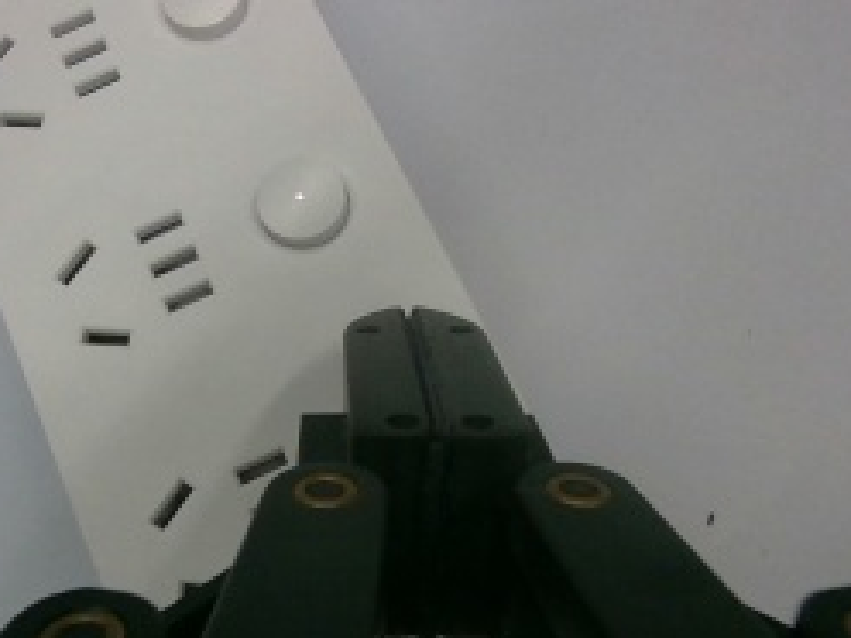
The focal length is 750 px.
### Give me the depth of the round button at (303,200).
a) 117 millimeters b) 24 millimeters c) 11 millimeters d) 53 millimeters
a

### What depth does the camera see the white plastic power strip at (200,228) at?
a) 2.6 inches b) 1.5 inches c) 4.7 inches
c

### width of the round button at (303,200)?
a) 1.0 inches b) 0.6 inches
b

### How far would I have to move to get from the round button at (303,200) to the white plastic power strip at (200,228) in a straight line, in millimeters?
17 millimeters

